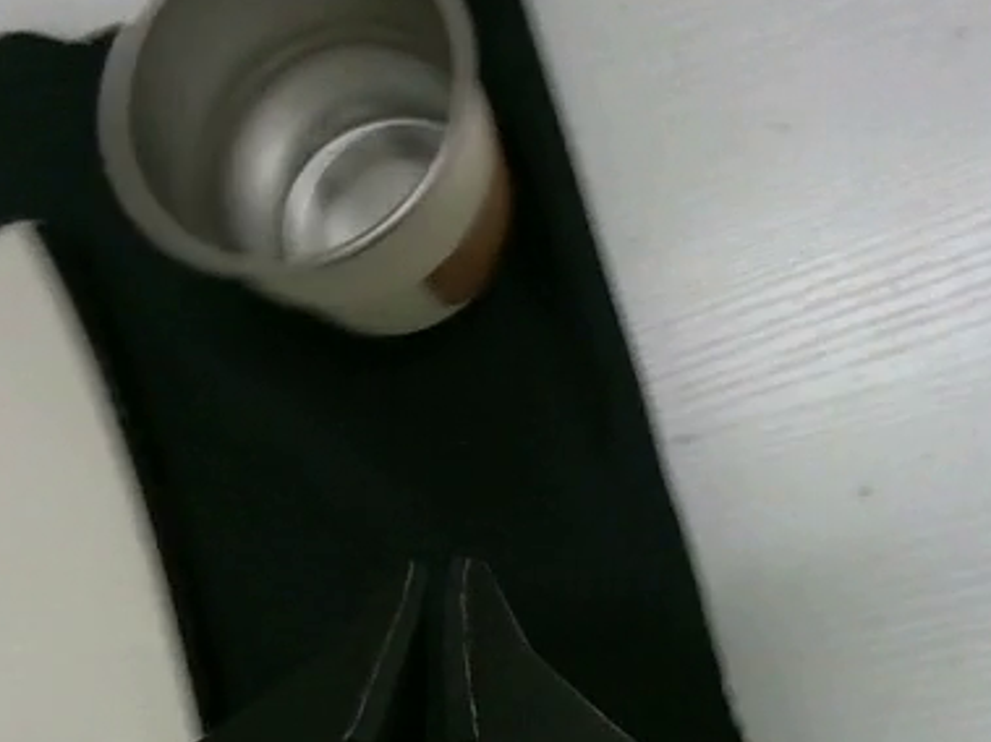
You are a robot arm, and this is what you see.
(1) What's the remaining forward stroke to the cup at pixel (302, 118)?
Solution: 154mm.
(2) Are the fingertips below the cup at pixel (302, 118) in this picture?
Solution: Yes.
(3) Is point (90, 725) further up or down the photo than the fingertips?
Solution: Down.
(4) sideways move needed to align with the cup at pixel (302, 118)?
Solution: 38mm left.
